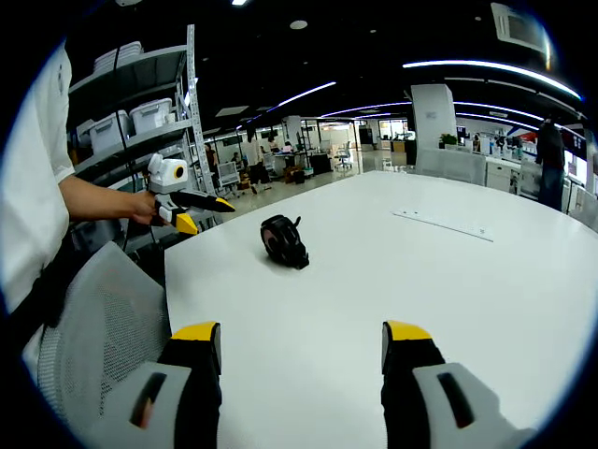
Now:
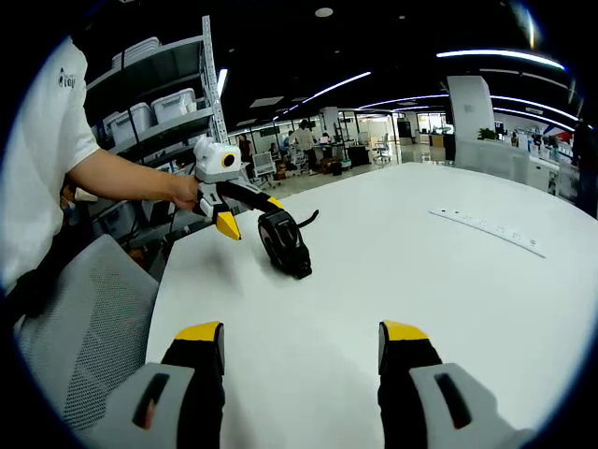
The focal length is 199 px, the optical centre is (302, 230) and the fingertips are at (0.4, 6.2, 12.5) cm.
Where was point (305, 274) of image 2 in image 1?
[303, 268]
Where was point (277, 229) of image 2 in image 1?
[282, 230]
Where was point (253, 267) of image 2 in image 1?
[257, 264]
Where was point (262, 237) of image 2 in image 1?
[264, 238]
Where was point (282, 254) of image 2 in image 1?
[286, 251]
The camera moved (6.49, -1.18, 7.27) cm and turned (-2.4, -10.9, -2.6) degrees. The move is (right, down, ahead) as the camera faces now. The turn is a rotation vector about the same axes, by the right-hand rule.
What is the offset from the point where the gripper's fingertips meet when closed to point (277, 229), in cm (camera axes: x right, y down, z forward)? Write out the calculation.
Same point in image 1: (282, 230)
Lens distortion: small
With the camera's turn undone = (282, 230) rotated by (2.4, 10.9, 2.6) degrees = (320, 222)
Parallax in x = 320 − 277 = 43 px
Pixels from centre = 320 − 302 = 18 px
Depth = (focal length × move right − pixels from centre × move ahead) / parallax = (199 × 6.49 − 18 × 7.27) / 43 = (1291.51 − 130.86) / 43 = 1160.65 / 43 = 27.0 cm
Right of the camera = (x − centre x) × depth / focal length = (277 − 302) × 27.0 / 199 = -3.4 cm
Down from the camera = (y − centre y) × depth / focal length = (229 − 230) × 27.0 / 199 = -0.1 cm
From the fingertips = (right, down, depth) − fingertips = (-3.4, -0.1, 27.0) − (0.4, 6.2, 12.5) = (-3.8, -6.3, 14.5) cm
If I closed now, would that point be between the fingertips? no
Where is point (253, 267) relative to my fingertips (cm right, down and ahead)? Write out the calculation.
Same point in image 1: (257, 264)
Lens distortion: small
With the camera's turn undone = (257, 264) rotated by (2.4, 10.9, 2.6) degrees = (294, 254)
Parallax in x = 294 − 253 = 41 px
Pixels from centre = 294 − 302 = -8 px
Depth = (focal length × move right − pixels from centre × move ahead) / parallax = (199 × 6.49 − (-8) × 7.27) / 41 = (1291.51 − (-58.16)) / 41 = 1349.67 / 41 = 32.9 cm
Right of the camera ≈ -8.4 cm
Down from the camera ≈ 6.2 cm
From the fingertips = (right, down, depth) − fingertips = (-8.4, 6.2, 32.9) − (0.4, 6.2, 12.5) = (-8.8, 0.0, 20.4) cm
If I closed now, would that point be between the fingertips? no
